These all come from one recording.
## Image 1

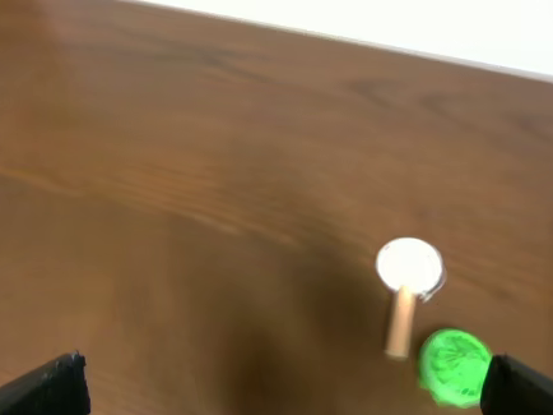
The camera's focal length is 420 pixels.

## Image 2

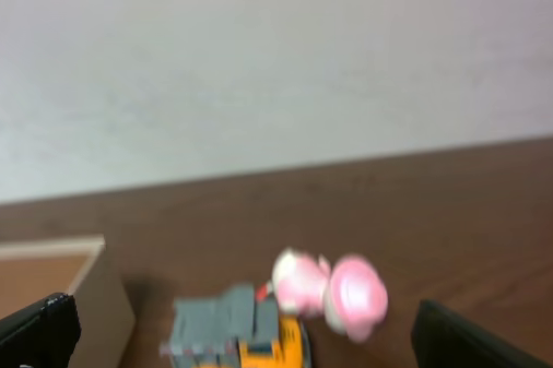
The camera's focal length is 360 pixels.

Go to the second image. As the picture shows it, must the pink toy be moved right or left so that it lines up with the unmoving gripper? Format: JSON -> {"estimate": "left"}
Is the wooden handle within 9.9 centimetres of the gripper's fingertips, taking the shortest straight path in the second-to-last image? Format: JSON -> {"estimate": false}
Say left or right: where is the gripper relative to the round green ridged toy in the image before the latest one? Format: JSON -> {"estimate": "left"}
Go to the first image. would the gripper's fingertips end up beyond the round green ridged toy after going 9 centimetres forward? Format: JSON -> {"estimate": false}
